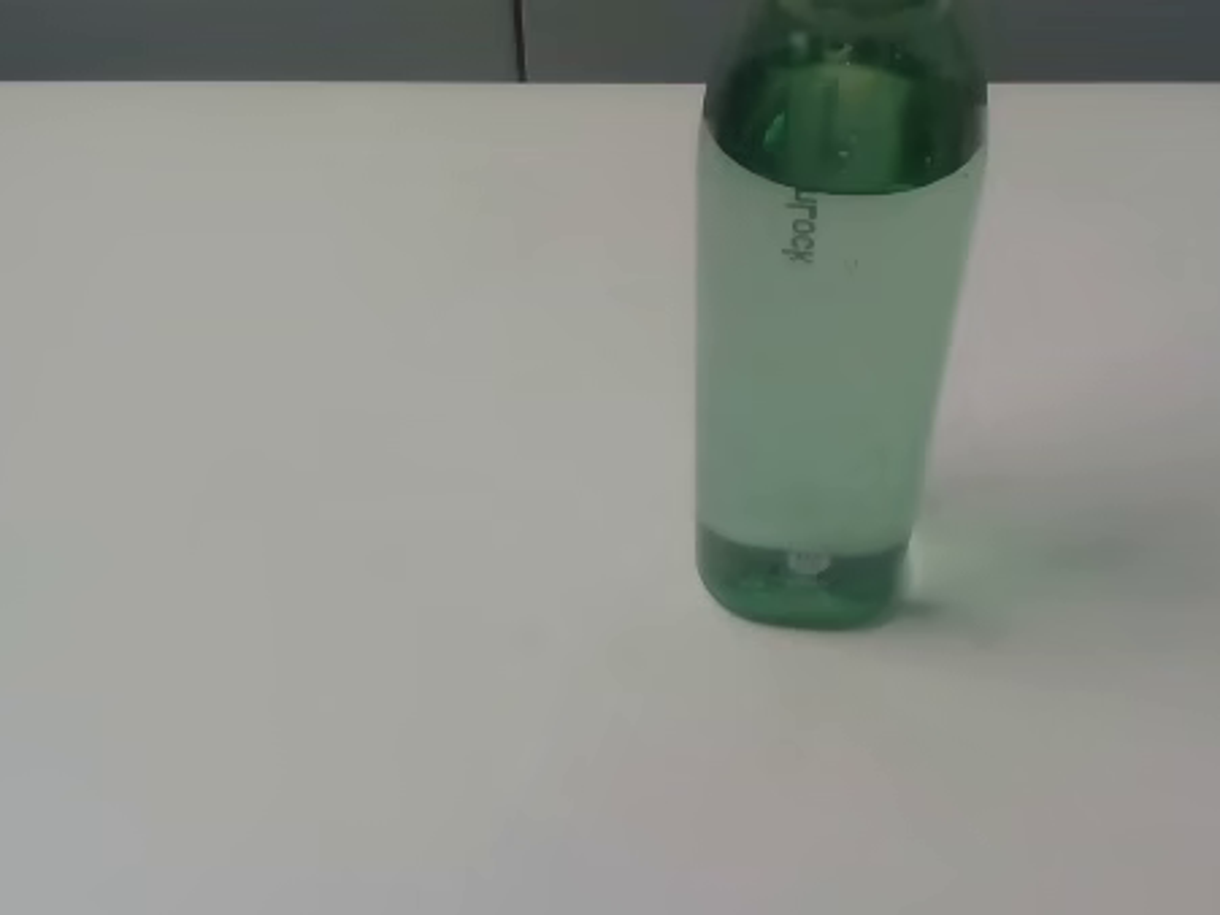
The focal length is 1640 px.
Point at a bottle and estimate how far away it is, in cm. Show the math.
Pixel: (829, 380)
Endpoints: (695, 307), (954, 318)
Apparent span = sqrt((954 - 695)^2 + (318 - 307)^2) = 259 px
True span ≈ 6.1 cm
Distance from the camera = focal length * true span / apparent span = 1640 * 6.1 / 259 = 38.6 cm
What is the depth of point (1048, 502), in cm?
49.9
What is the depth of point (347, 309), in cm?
56.0
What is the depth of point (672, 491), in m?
0.50
